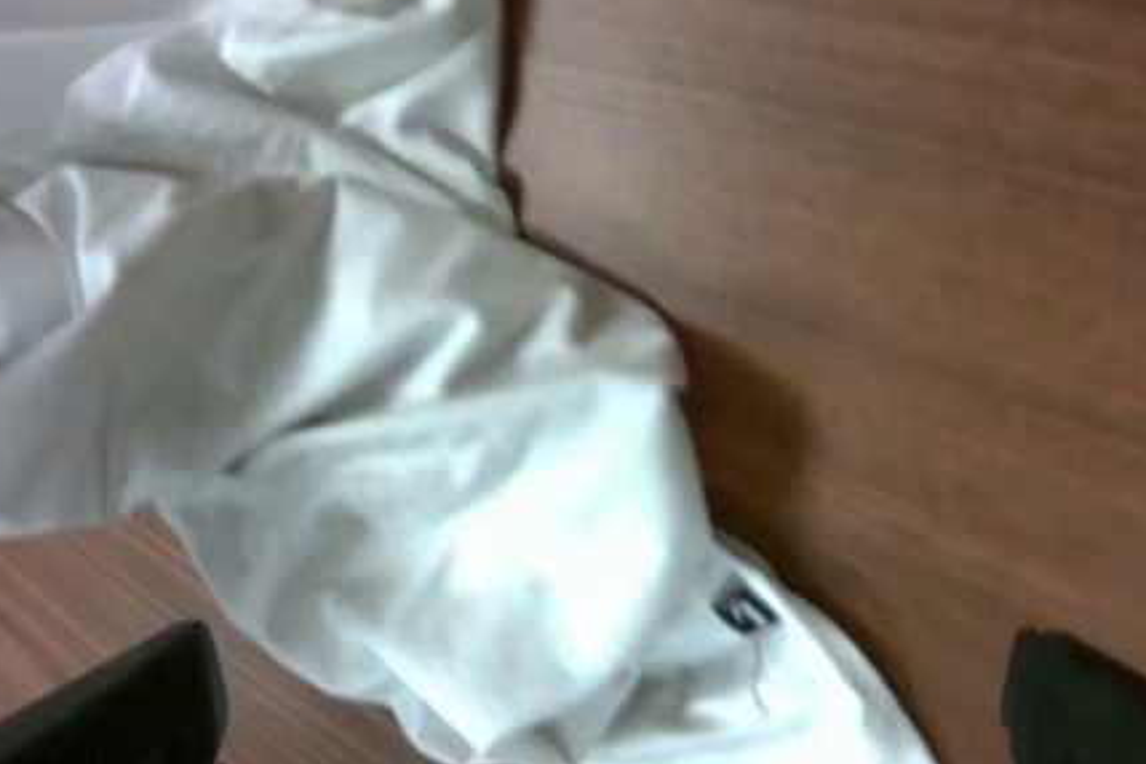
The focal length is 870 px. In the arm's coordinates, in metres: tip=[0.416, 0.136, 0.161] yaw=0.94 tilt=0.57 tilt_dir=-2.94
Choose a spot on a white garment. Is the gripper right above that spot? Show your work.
White garment: at (169, 287)
Spot straight below the gripper: (886, 443)
Gap right in the picture: about -0.220 m
Gap up in the picture: about 0.044 m
Picture right, in the arm's axes = (cos(yaw), sin(yaw)) = (cos(0.94), sin(0.94)) = (0.590, 0.808)
Picture up, in the arm's axes = (-sin(yaw), cos(yaw)) = (-0.808, 0.590)
Move = gap right * picture right + gap up * picture up = -0.220 * (0.590, 0.808) + 0.044 * (-0.808, 0.590) = (-0.165, -0.152) m
Goal = tip + move = (0.416, 0.136) + (-0.165, -0.152) = (0.251, -0.016) m
Length of the move = sqrt((-0.165)^2 + (-0.152)^2) = 0.224 m
Lined up (within 0.02 m)? 0.224 >= 0.02, so no
